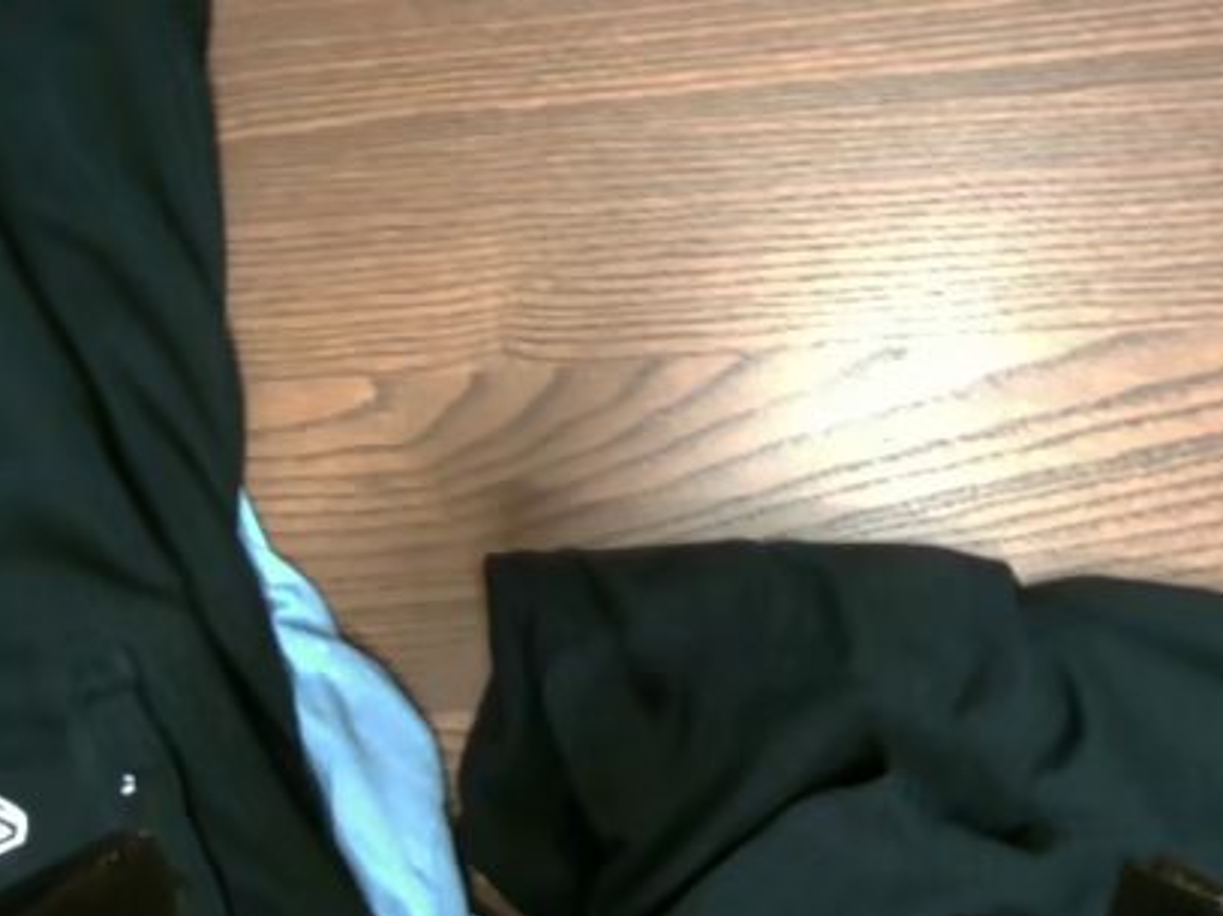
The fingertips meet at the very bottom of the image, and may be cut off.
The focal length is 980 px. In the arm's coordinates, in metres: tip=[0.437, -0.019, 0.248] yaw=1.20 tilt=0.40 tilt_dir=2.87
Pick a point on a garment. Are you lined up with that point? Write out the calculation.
Garment: pixel (374, 749)
Spot straight below the gripper: (673, 597)
Error right in the image ≈ -0.107 m
Error up in the image ≈ -0.057 m
Image right, in the arm's axes = (cos(yaw), sin(yaw)) = (cos(1.20), sin(1.20)) = (0.362, 0.932)
Image up, in the arm's axes = (-sin(yaw), cos(yaw)) = (-0.932, 0.362)
Move = error right × image right + error up × image up = -0.107 × (0.362, 0.932) + (-0.057) × (-0.932, 0.362) = (0.014, -0.120) m
Target = tip + move = (0.437, -0.019) + (0.014, -0.120) = (0.451, -0.139) m
Length of the move = √(0.014² + (-0.120)²) = 0.121 m
Lined up (within 0.02 m)? 0.121 ≥ 0.02, so no
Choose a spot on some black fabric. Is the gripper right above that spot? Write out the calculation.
Black fabric: pixel (833, 761)
Spot straight below the gripper: (673, 597)
Error right in the image ≈ 0.058 m
Error up in the image ≈ -0.059 m
Image right, in the arm's axes = (cos(yaw), sin(yaw)) = (cos(1.20), sin(1.20)) = (0.362, 0.932)
Image up, in the arm's axes = (-sin(yaw), cos(yaw)) = (-0.932, 0.362)
Move = error right × image right + error up × image up = 0.058 × (0.362, 0.932) + (-0.059) × (-0.932, 0.362) = (0.076, 0.033) m
Target = tip + move = (0.437, -0.019) + (0.076, 0.033) = (0.513, 0.014) m
Length of the move = √(0.076² + 0.033²) = 0.083 m
Lined up (within 0.02 m)? 0.083 ≥ 0.02, so no
